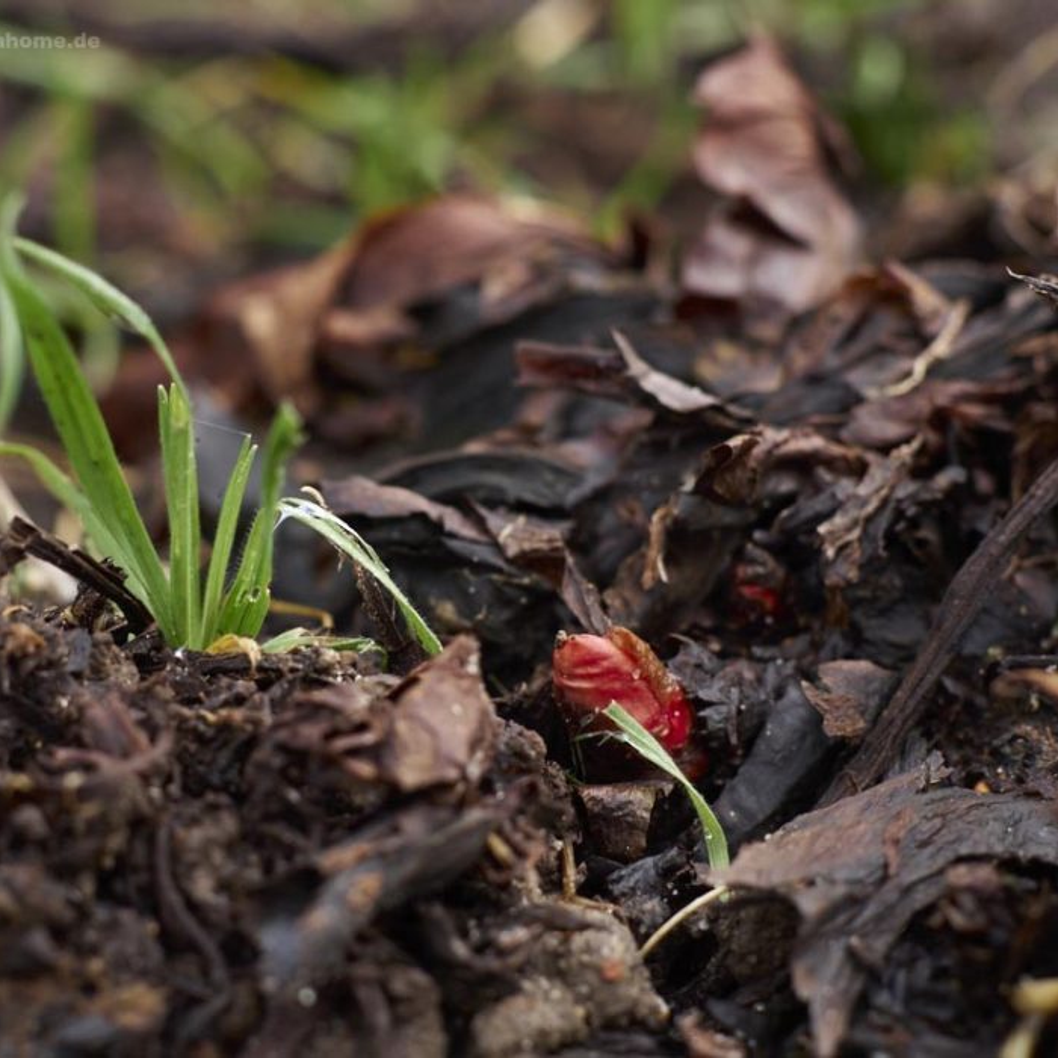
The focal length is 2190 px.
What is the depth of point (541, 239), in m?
0.388
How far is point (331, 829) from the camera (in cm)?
23.1
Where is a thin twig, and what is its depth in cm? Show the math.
Location: (82, 570)
Edge pixels: (11, 522), (154, 620)
Size in the image = sqrt((154 - 11)^2 + (620 - 522)^2) = 173 px
True size: about 2.0 cm
Distance = focal length * true size / size in the image = 2190 * 2.0 / 173 = 25.3 cm
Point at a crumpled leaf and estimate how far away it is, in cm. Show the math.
Location: (381, 289)
Edge pixels: (194, 355), (575, 222)
Size in the image = sqrt((575 - 194)^2 + (355 - 222)^2) = 404 px
True size: about 7.4 cm
Distance = focal length * true size / size in the image = 2190 * 7.4 / 404 = 40.1 cm
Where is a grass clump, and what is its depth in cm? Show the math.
Location: (114, 496)
Edge pixels: (2, 260), (428, 650)
Size in the image = sqrt((428 - 2)^2 + (650 - 260)^2) = 578 px
True size: about 6.7 cm
Distance = focal length * true size / size in the image = 2190 * 6.7 / 578 = 25.4 cm
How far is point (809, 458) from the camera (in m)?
0.295
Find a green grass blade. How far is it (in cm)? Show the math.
Location: (89, 449)
Edge pixels: (11, 262), (171, 637)
Size in the image = sqrt((171 - 11)^2 + (637 - 262)^2) = 408 px
True size: about 4.8 cm
Distance = focal length * true size / size in the image = 2190 * 4.8 / 408 = 25.8 cm
